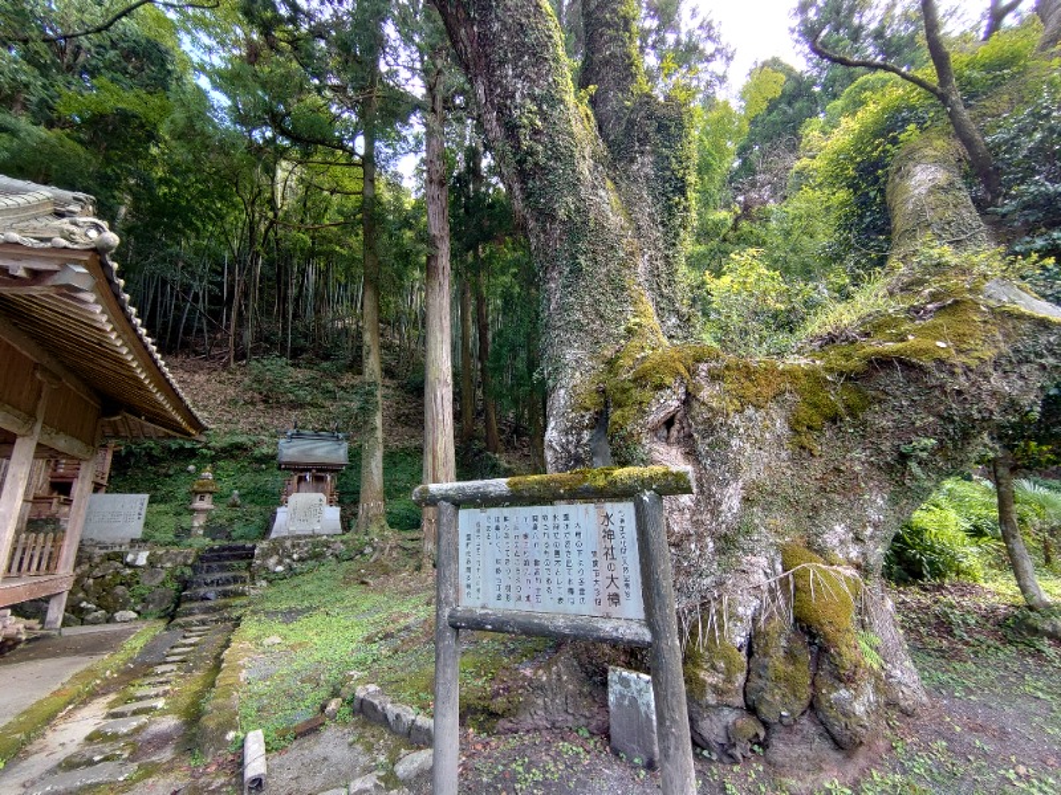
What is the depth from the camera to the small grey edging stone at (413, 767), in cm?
233.8
